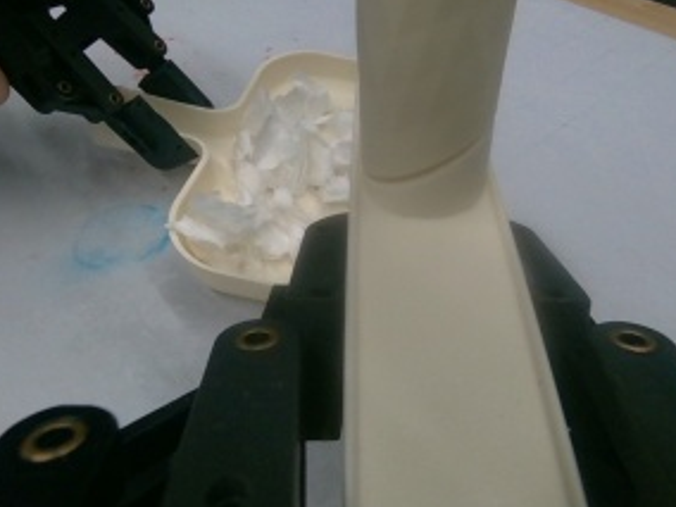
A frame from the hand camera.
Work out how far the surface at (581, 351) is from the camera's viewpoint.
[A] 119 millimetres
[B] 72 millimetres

[B]

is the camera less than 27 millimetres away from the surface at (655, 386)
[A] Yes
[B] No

[B]

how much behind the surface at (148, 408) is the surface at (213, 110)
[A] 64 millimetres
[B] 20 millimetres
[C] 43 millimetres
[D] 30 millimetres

[A]

